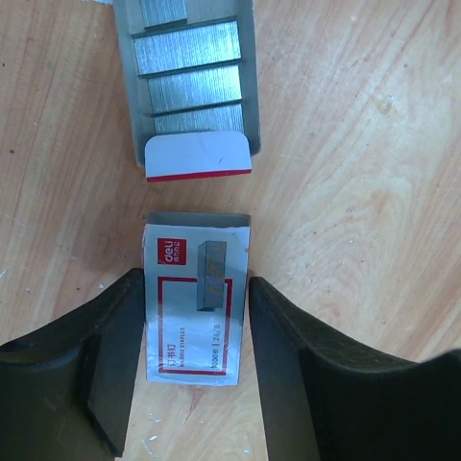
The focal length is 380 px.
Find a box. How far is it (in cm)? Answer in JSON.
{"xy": [195, 252], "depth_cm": 13.1}
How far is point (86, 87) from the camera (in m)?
0.13
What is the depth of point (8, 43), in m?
0.12
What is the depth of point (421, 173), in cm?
13.7
